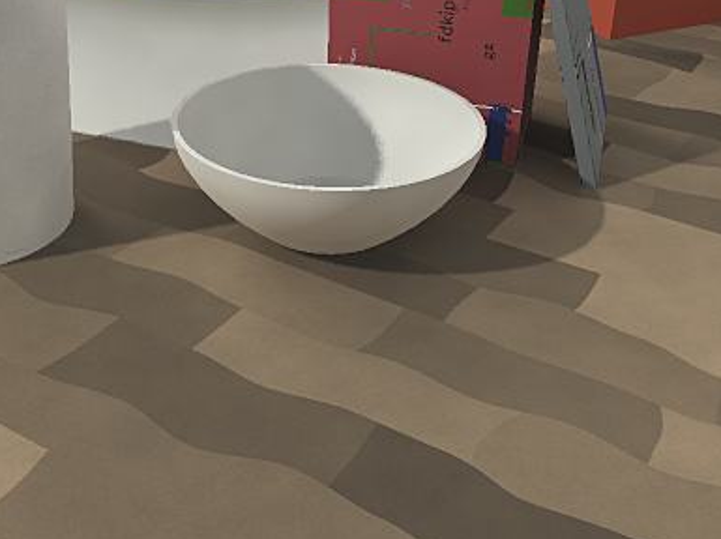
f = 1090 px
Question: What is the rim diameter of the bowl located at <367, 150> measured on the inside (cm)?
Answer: 8.4

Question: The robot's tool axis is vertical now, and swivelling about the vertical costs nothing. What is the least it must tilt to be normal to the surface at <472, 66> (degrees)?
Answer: 90

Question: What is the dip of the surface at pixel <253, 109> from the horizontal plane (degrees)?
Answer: 61

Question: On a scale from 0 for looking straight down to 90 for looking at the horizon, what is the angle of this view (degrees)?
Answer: 59

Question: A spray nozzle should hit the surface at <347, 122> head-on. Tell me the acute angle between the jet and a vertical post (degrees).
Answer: 53

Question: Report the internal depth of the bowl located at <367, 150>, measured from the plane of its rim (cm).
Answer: 2.9

